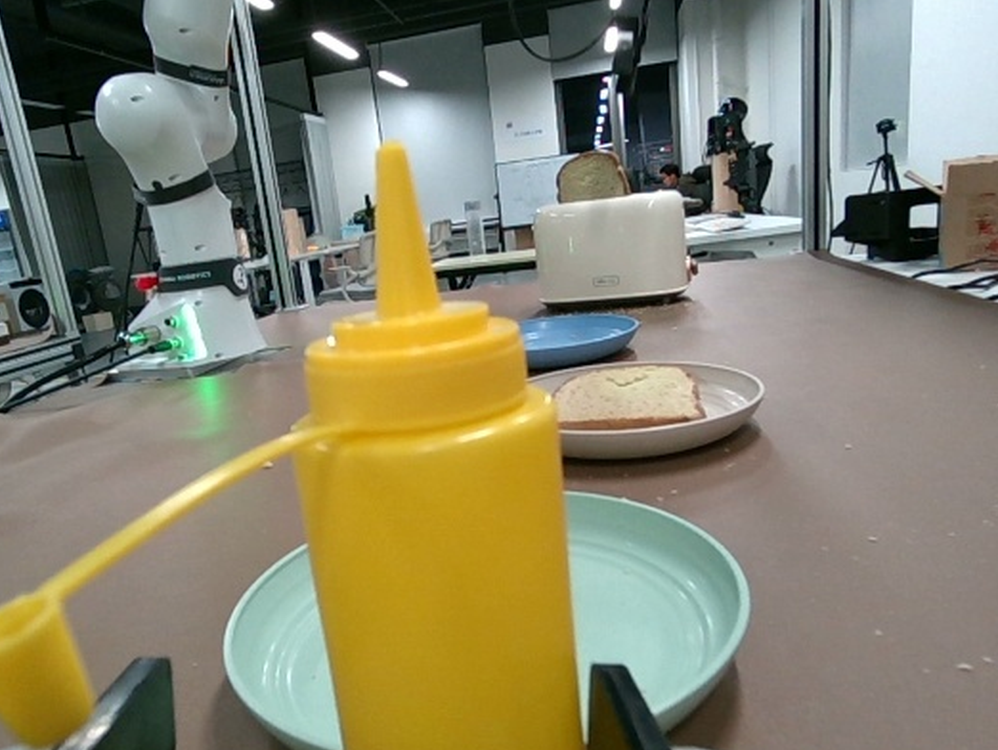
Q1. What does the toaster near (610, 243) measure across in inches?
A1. 6.1 inches wide.

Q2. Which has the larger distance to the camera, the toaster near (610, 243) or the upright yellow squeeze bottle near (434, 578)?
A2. The farther one is the toaster.

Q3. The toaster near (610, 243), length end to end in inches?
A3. 9.1 inches.

